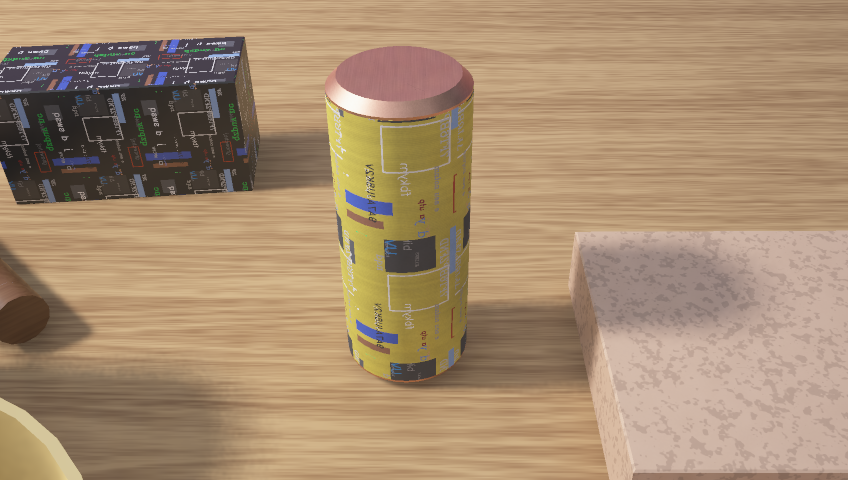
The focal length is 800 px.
Q: What's the distance between the can near <403, 206> and point <88, 38>? Measure in cm. Roughly is fine.
A: About 47 cm.
Q: So how far is point <201, 141> from the box near <127, 120>? Measure in cm. Roughly is fine.
A: About 4 cm.
Q: Where along the depth axis is the box near <127, 120>, counting from the camera? Measure in cm. Roughly is fine.
A: About 43 cm.
Q: What's the depth of the can near <403, 206> in this frame? Measure in cm. Roughly is fine.
A: About 28 cm.
Q: Please compare point <699, 475> and point <201, 141> and say which is nearer to the camera.
A: Point <699, 475>.
Q: Let me check the distance from point <243, 327> to point <46, 460>. Measure in cm. Roughly is fine.
A: About 17 cm.
Q: Estimate how far from the lens point <243, 327> is. Measure in cm. Roughly is fine.
A: About 37 cm.
Q: Find the depth of point <46, 460>. Measure in cm. Roughly is fine.
A: About 21 cm.
